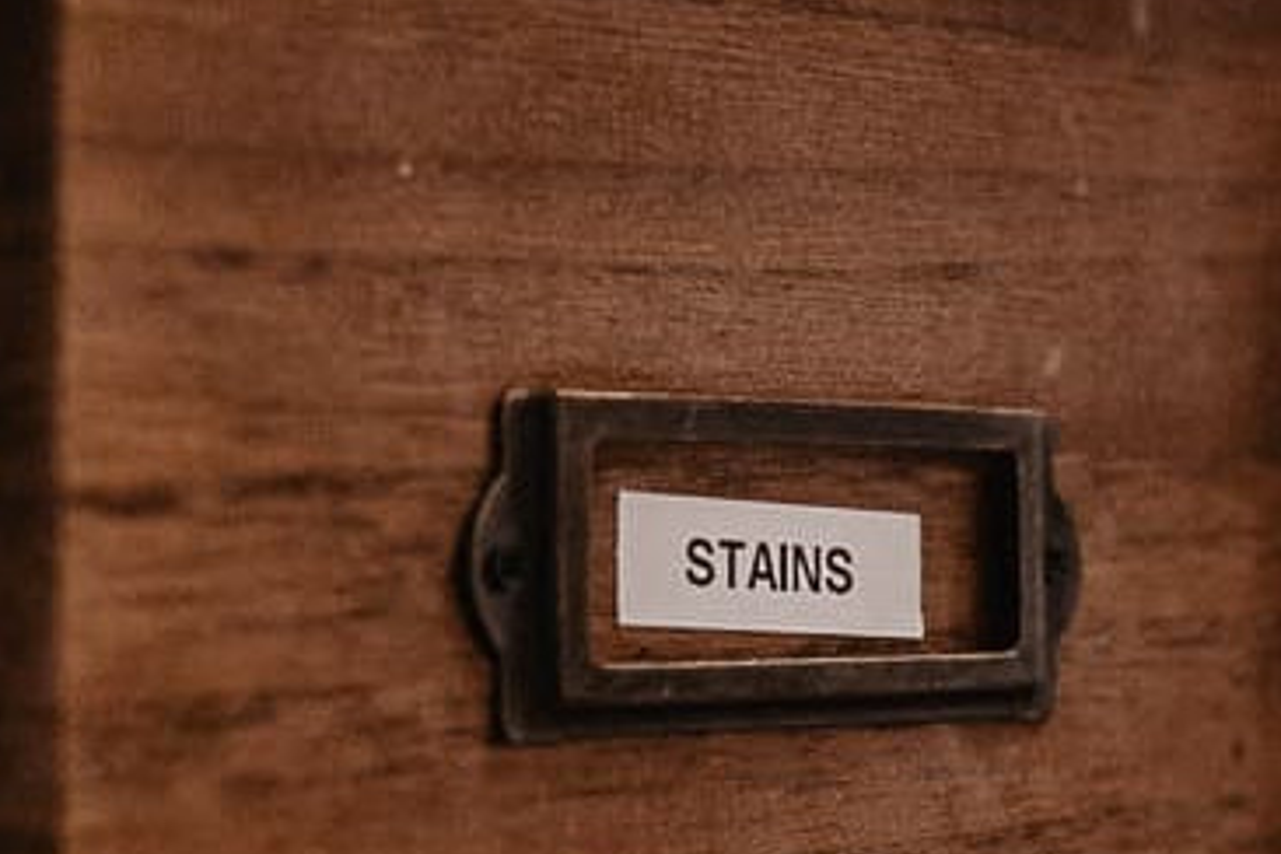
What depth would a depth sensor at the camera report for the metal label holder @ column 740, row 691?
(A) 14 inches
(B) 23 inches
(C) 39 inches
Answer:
B
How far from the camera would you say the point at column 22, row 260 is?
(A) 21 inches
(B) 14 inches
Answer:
A
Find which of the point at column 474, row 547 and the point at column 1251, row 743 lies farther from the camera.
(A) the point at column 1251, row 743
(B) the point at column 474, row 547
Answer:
A
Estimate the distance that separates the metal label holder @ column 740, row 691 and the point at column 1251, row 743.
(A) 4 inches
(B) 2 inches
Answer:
A
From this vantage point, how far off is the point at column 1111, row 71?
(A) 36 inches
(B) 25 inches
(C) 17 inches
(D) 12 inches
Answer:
B
